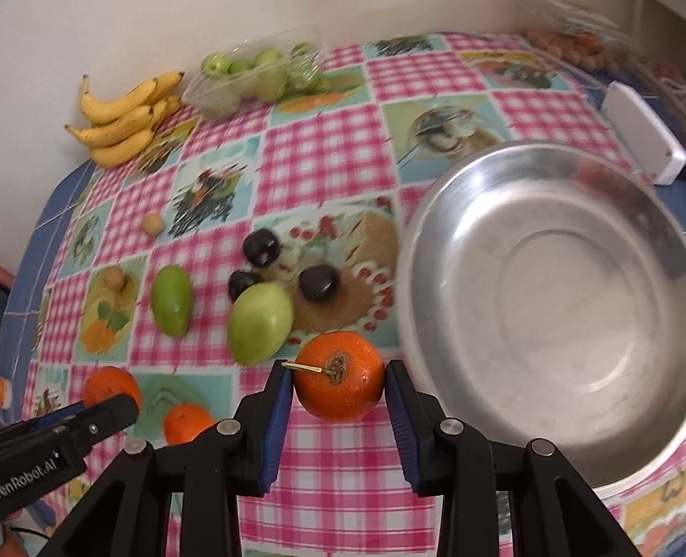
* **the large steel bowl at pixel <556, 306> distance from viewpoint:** 16.7 centimetres.
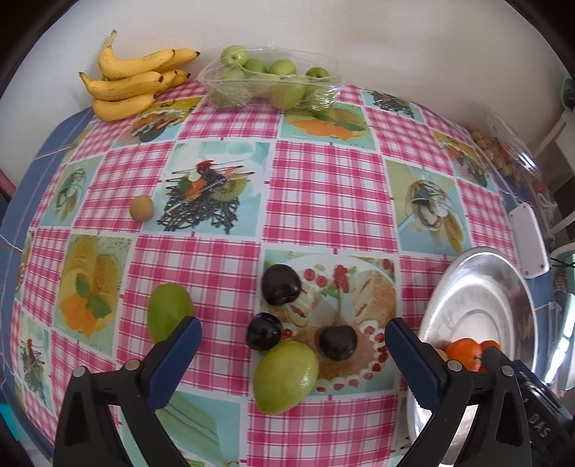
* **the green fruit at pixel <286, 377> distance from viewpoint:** 11.6 centimetres.
